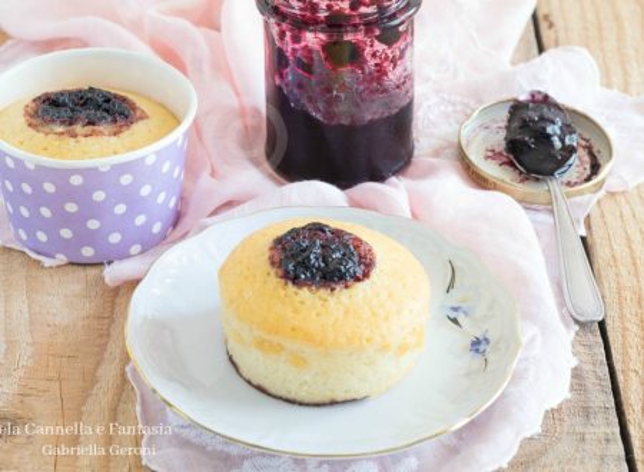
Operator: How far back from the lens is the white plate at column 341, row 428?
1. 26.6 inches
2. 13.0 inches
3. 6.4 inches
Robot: 1
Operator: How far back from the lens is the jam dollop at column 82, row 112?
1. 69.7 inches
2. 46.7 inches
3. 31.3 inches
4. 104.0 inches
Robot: 3
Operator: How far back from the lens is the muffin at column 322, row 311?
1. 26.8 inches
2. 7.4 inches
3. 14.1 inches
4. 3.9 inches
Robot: 1
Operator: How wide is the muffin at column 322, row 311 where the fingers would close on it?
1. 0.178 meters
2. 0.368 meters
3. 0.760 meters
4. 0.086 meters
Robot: 4
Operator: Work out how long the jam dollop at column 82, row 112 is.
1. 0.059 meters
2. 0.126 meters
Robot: 1
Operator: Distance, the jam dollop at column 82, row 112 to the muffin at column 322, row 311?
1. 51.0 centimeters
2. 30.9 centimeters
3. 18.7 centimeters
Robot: 3
